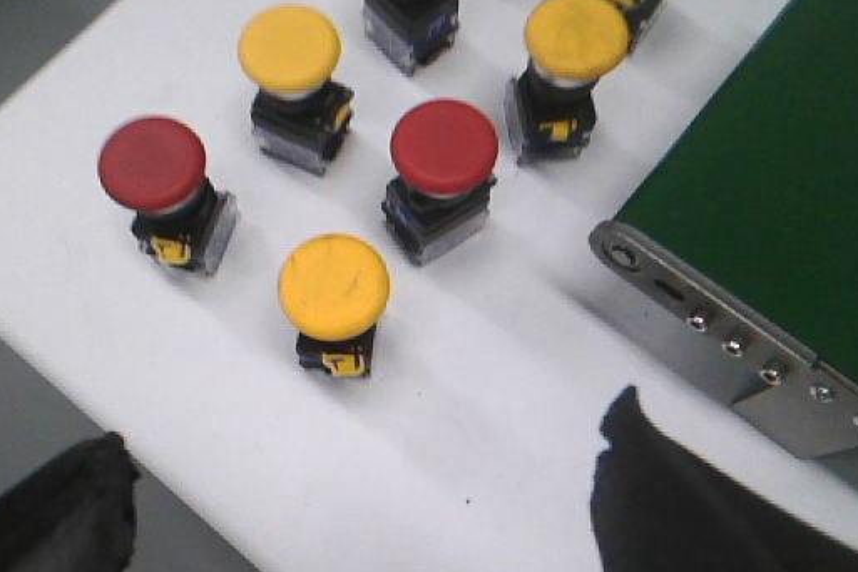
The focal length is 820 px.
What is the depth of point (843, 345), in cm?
26.7
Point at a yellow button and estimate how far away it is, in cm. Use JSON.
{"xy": [335, 276], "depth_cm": 27.6}
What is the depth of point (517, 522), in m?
0.32
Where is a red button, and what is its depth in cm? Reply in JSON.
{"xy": [153, 159], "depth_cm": 29.1}
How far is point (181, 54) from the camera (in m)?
0.39
